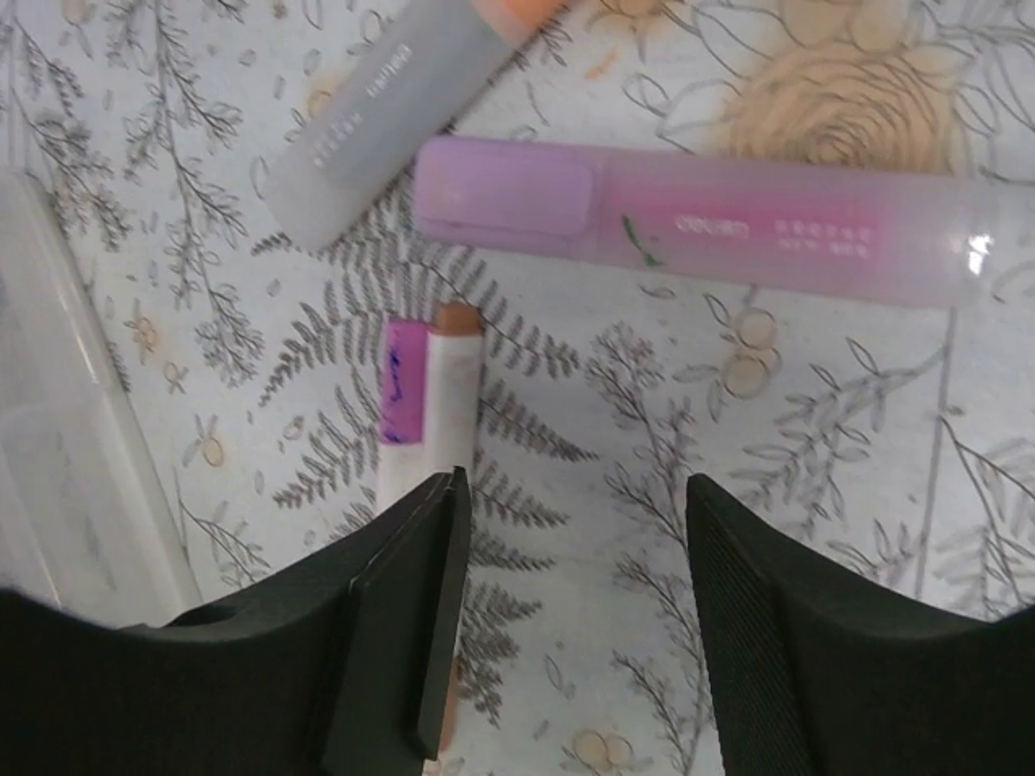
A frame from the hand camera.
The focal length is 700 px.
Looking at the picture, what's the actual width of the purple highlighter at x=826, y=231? 2.3 cm.
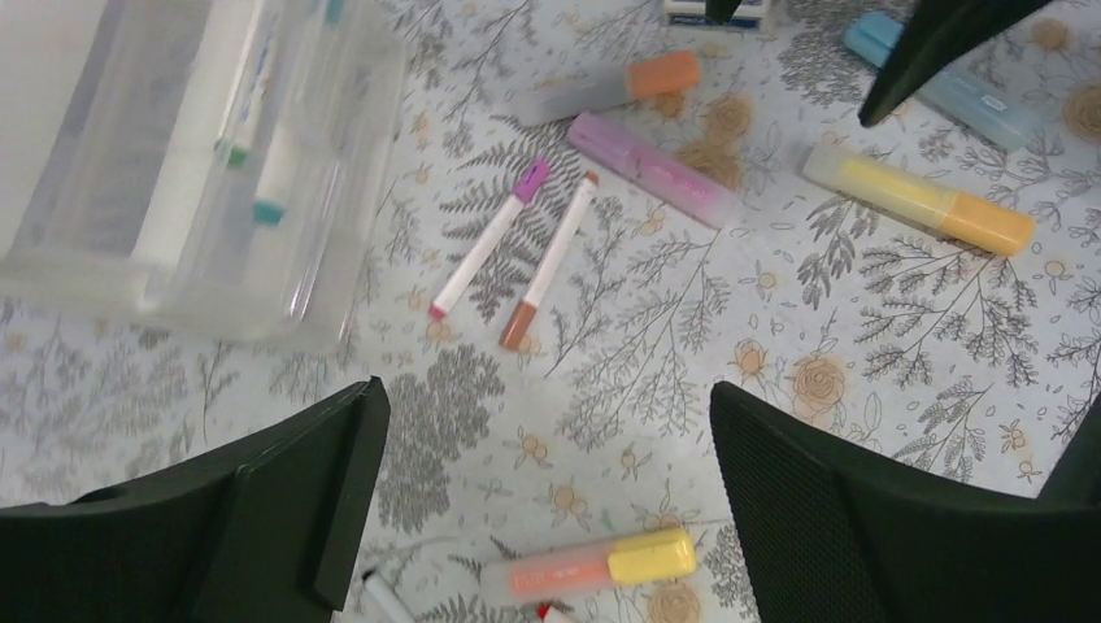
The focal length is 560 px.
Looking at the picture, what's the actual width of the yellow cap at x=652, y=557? 2.3 cm.
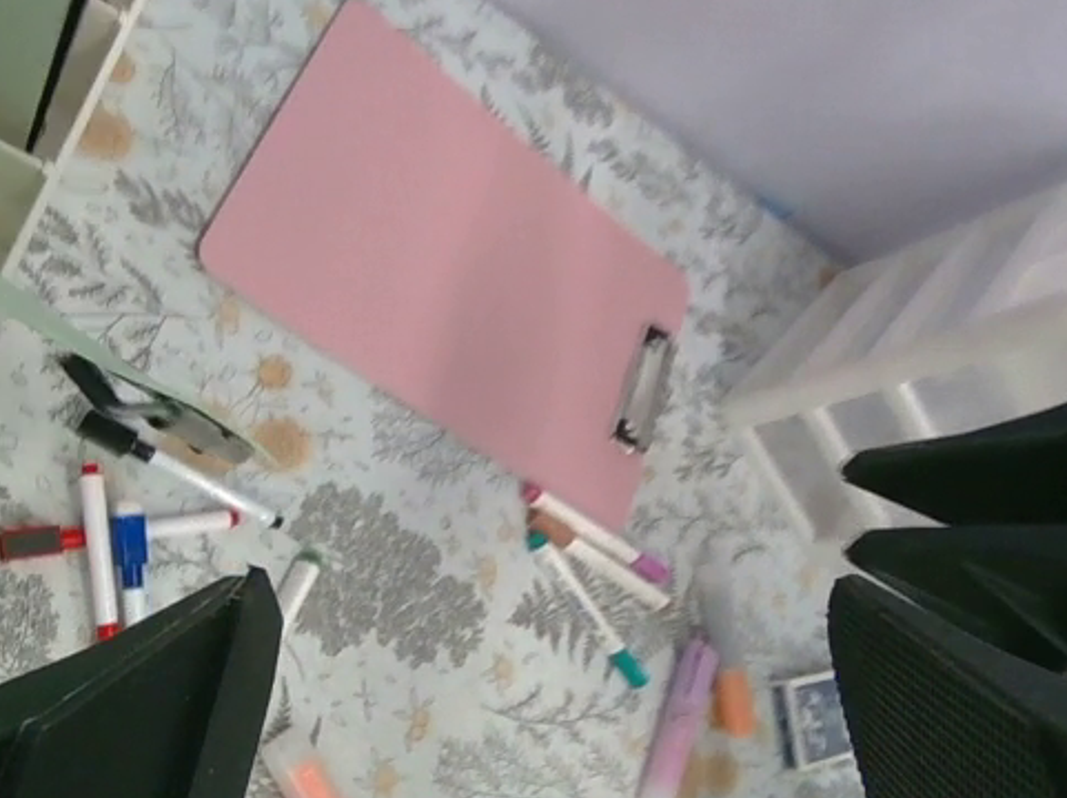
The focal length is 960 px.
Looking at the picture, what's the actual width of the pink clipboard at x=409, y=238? 28.0 cm.
